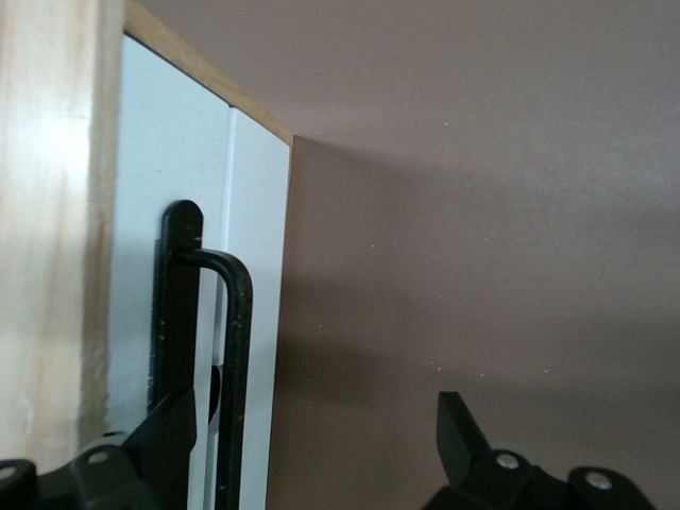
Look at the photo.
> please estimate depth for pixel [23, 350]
Depth: 13.3 centimetres.
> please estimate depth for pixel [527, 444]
Depth: 30.7 centimetres.
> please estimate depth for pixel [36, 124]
Depth: 12.7 centimetres.
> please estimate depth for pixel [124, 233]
Depth: 14.4 centimetres.
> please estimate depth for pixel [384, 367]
Depth: 32.4 centimetres.
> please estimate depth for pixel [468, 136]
Depth: 30.5 centimetres.
